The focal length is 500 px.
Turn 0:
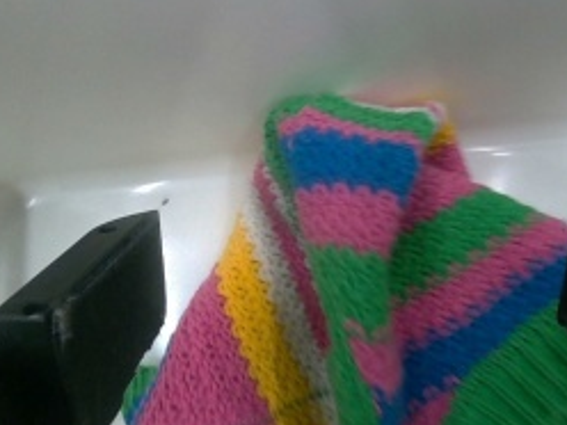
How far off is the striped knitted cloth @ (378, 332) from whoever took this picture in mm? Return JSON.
{"answer_mm": 103}
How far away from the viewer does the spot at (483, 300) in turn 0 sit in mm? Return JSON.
{"answer_mm": 131}
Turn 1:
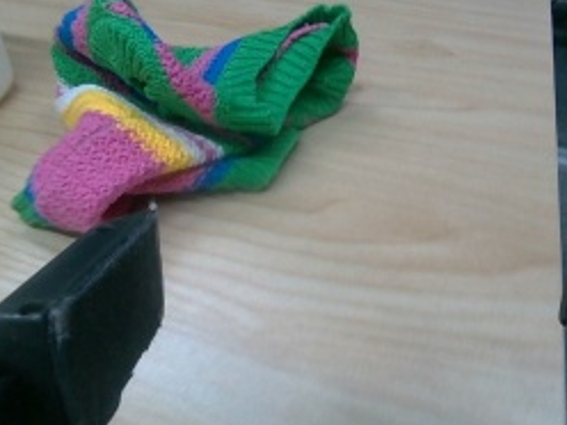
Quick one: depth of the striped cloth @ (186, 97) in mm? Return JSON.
{"answer_mm": 206}
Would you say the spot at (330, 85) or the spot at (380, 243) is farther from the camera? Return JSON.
{"answer": "spot at (330, 85)"}
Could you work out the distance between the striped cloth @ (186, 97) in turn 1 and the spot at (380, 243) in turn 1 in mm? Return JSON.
{"answer_mm": 99}
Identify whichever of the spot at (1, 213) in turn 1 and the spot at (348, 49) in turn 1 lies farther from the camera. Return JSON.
{"answer": "spot at (348, 49) in turn 1"}
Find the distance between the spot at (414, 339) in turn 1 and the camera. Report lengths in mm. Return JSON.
{"answer_mm": 168}
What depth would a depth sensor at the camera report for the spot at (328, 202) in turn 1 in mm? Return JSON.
{"answer_mm": 220}
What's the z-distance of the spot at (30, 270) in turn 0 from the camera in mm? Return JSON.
{"answer_mm": 176}
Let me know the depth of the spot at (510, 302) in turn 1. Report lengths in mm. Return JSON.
{"answer_mm": 178}
